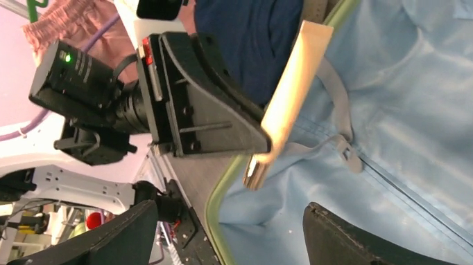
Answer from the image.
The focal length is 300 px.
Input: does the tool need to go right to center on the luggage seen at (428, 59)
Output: Yes.
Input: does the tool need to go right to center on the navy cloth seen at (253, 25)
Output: Yes.
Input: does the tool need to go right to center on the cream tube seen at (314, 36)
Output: Yes.
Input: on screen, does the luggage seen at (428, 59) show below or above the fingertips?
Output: Above.
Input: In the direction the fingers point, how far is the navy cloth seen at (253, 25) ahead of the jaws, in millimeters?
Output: Approximately 413 mm.
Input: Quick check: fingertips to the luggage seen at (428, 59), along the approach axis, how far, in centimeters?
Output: Approximately 27.9 cm.
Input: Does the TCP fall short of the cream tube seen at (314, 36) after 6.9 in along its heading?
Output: No.
